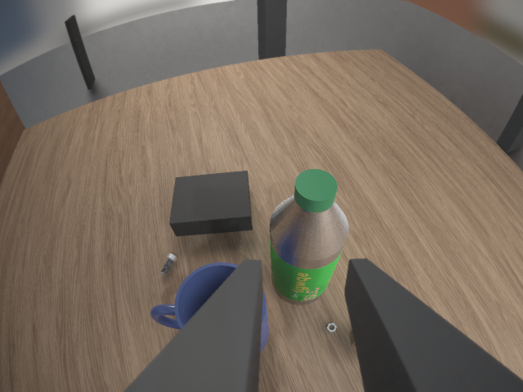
**Where's the bolt relative to the claw, left or right?**
Left

**How far are the tips of the gripper jaws from the bottle in centimetres?**
10.5 centimetres

**TCP to the nut, side/vertical/depth components in centimetres?**
Right by 4.9 centimetres, down by 16.9 centimetres, forward by 12.6 centimetres

**whats the distance gripper tips -> the box at (x=211, y=204)
Use centimetres.**
26.9 centimetres

**how far should the hand go to the side and up or down to be in front of the surface at (x=39, y=362)
Use centimetres.**
Left by 31.8 centimetres, down by 21.3 centimetres

**From the wrist camera's point of view, how high or low is the surface at (x=160, y=332) relative to the gripper's aim in centimetres?**
Down by 17.8 centimetres

**if the hand moves 10 centimetres straight ahead, does it still fall short of the bolt**
Yes

